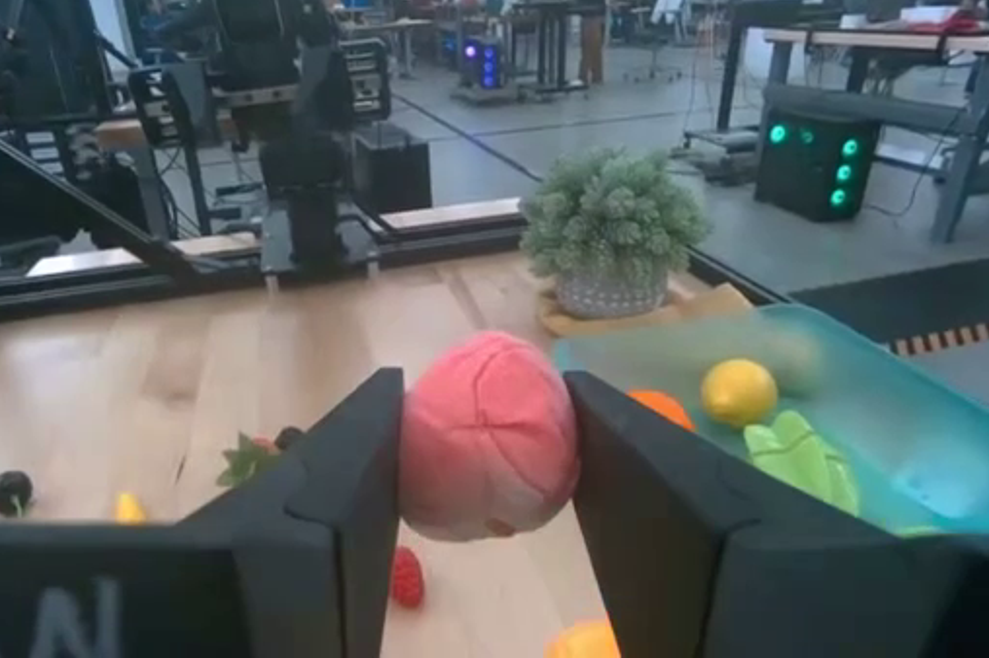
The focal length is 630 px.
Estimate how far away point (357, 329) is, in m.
0.578
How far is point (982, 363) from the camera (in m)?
2.045
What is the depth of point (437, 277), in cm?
67.4
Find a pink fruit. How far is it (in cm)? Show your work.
Pixel: (485, 437)
Endpoints: (479, 334), (492, 536)
Size in pixels = √((492 - 479)² + (536 - 334)²) = 202 px
True size ≈ 3.1 cm
Distance = focal length · true size / size in pixels = 630 · 3.1 / 202 = 9.7 cm
